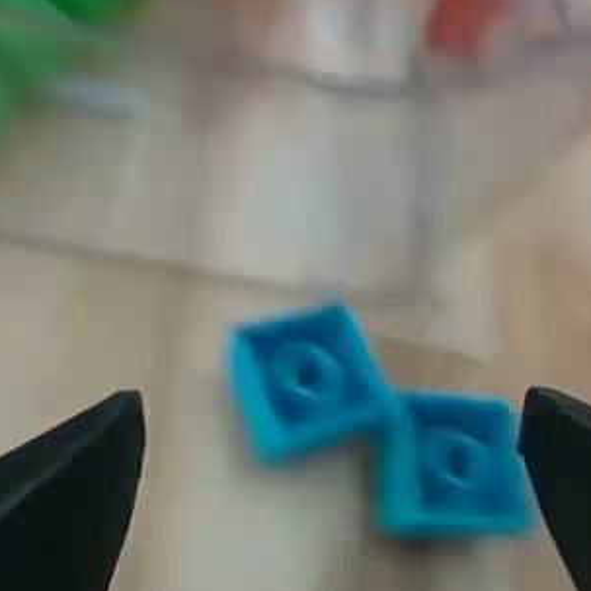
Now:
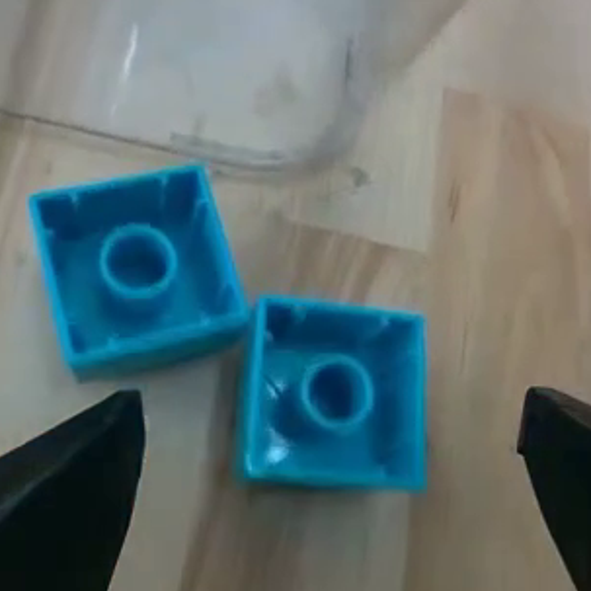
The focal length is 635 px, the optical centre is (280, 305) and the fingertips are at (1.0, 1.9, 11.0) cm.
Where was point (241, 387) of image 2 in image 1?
[381, 461]
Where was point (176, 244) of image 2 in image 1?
[334, 358]
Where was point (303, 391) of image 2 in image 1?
[435, 460]
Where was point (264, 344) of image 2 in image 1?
[403, 425]
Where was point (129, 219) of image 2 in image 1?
[300, 341]
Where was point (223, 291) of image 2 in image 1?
[363, 390]
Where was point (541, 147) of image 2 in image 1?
[565, 283]
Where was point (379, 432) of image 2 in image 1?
[494, 488]
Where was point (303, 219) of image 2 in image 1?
[403, 337]
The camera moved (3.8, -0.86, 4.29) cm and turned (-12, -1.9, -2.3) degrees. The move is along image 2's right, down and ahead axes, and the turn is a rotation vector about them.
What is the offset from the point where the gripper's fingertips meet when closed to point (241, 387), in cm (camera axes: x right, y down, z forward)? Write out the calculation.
Match in image 1: (381, 461)
Lens distortion: small
Without the rotation = (381, 461) rotated by (12, 1.9, 2.3) degrees = (396, 330)
Parallax in x = 396 - 241 = 155 px
Pixels from centre = 396 - 280 = 116 px
Depth = (focal length * move right - pixels from centre * move ahead) / parallax = (635 * 3.8 - 116 * 4.29) / 155 = (2413 - 497.64) / 155 = 1915.36 / 155 = 12.4 cm
Right of the camera = (x - centre x) * depth / focal length = (241 - 280) * 12.4 / 635 = -0.8 cm
Down from the camera = (y - centre y) * depth / focal length = (387 - 305) * 12.4 / 635 = 1.6 cm
From the fingertips = (right, down, depth) - fingertips = (-0.8, 1.6, 12.4) - (1.0, 1.9, 11.0) = (-1.8, -0.3, 1.4) cm
Between the fingers? maybe
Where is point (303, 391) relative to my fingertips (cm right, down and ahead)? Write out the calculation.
Match in image 1: (435, 460)
Lens distortion: small
Without the rotation = (435, 460) rotated by (12, 1.9, 2.3) degrees = (449, 331)
Parallax in x = 449 - 303 = 146 px
Pixels from centre = 449 - 280 = 169 px
Depth = (focal length * move right - pixels from centre * move ahead) / parallax = (635 * 3.8 - 169 * 4.29) / 146 = (2413 - 725.01) / 146 = 1687.99 / 146 = 11.6 cm
Right of the camera = (x - centre x) * depth / focal length = (303 - 280) * 11.6 / 635 = 0.4 cm
Down from the camera = (y - centre y) * depth / focal length = (391 - 305) * 11.6 / 635 = 1.6 cm
From the fingertips = (right, down, depth) - fingertips = (0.4, 1.6, 11.6) - (1.0, 1.9, 11.0) = (-0.6, -0.3, 0.6) cm
Between the fingers? maybe
